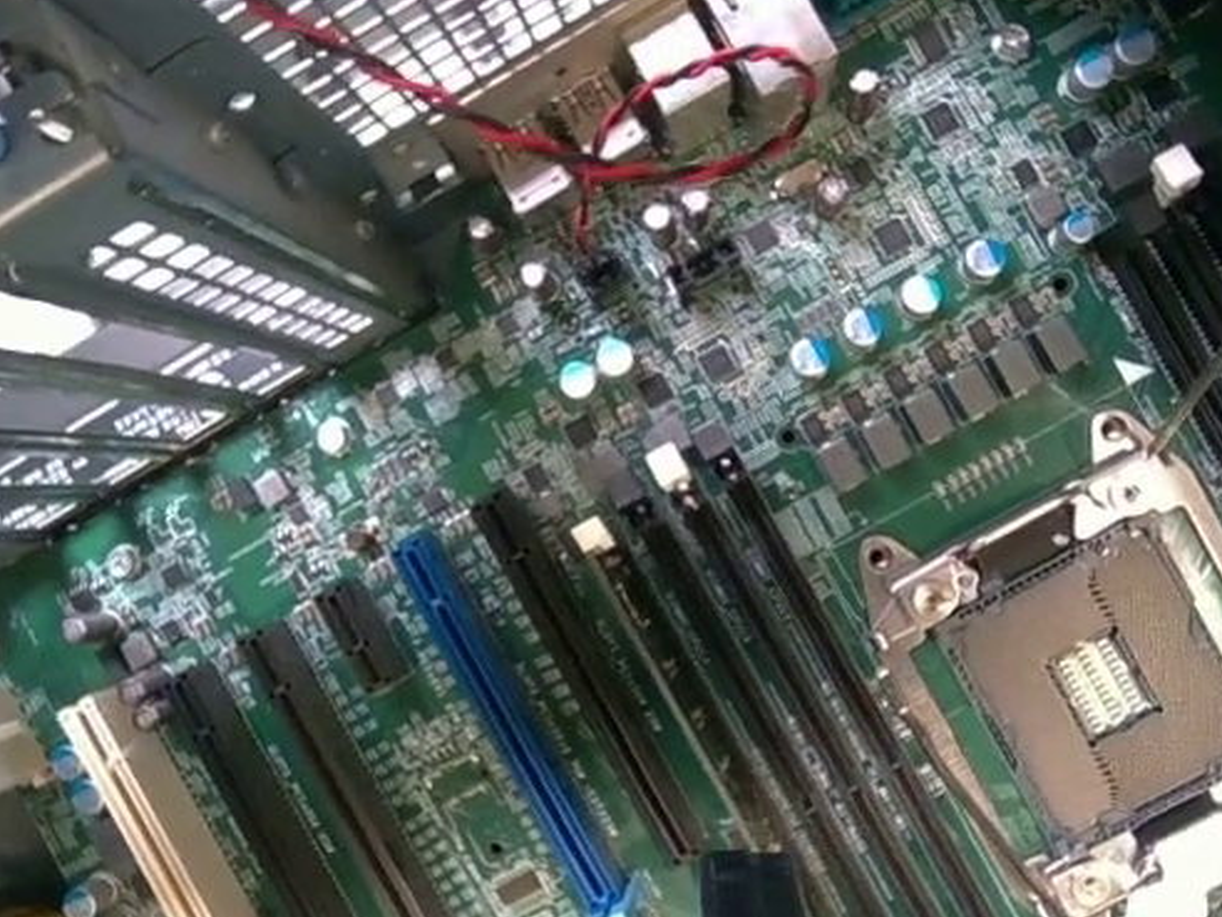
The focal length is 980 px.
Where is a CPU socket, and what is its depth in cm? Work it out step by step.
Position in the image: (1106, 674)
Edge pixels: (1014, 515), (1218, 894)
Span in the image = sqrt((1218 - 1014)^2 + (894 - 515)^2) = 430 px
True span ≈ 8.8 cm
Distance = focal length * true span / span in the image = 980 * 8.8 / 430 = 20.1 cm
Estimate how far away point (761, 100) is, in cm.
18.5
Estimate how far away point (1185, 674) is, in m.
0.21
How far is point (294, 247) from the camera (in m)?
0.16
